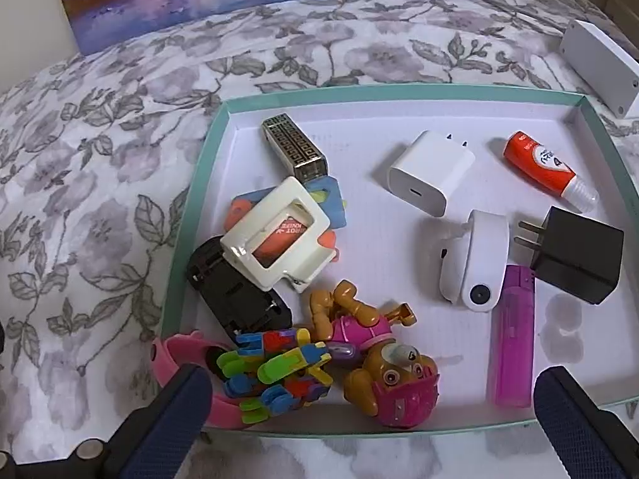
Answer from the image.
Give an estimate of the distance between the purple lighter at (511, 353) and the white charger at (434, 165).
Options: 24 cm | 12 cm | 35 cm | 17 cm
12 cm

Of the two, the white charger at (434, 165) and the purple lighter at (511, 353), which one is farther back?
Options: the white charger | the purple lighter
the white charger

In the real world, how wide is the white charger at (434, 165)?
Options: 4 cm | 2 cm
4 cm

